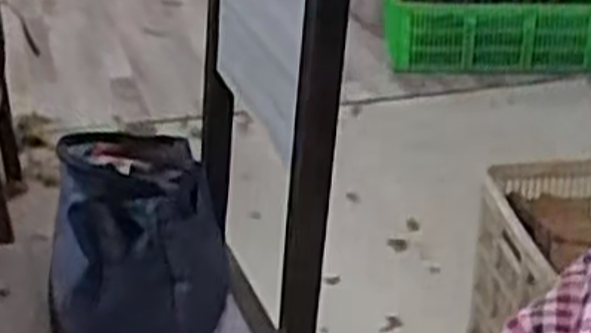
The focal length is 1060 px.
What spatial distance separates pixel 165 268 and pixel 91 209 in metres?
0.10

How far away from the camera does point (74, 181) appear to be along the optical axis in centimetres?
108.4

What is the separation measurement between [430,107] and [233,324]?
1.60m

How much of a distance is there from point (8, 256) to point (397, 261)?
0.92 meters

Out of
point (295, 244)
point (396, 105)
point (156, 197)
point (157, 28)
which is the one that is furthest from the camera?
point (157, 28)

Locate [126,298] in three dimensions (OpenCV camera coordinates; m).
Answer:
(-0.161, 0.126, 1.010)

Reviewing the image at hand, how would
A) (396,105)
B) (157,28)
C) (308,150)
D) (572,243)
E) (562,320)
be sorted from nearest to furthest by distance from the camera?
(562,320), (308,150), (572,243), (396,105), (157,28)

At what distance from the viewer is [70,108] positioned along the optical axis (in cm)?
252.2

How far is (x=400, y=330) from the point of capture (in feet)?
5.71

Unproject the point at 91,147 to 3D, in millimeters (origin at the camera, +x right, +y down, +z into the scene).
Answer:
(-210, -20, 1103)

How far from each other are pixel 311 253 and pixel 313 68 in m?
0.28

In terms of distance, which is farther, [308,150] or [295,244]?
[295,244]

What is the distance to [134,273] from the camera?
1.02 meters

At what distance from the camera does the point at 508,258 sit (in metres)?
1.45

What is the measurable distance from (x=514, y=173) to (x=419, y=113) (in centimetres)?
92.7

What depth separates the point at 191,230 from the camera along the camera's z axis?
1.07 m

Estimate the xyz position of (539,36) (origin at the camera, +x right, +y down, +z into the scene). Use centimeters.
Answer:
(64.0, -34.2, 275.4)

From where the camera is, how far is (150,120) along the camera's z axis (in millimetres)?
2574

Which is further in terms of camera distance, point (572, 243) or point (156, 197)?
point (572, 243)

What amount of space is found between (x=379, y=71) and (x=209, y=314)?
5.658 feet

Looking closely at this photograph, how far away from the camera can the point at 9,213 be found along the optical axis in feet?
6.77

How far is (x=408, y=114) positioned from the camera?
8.360ft

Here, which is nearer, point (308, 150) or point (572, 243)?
point (308, 150)
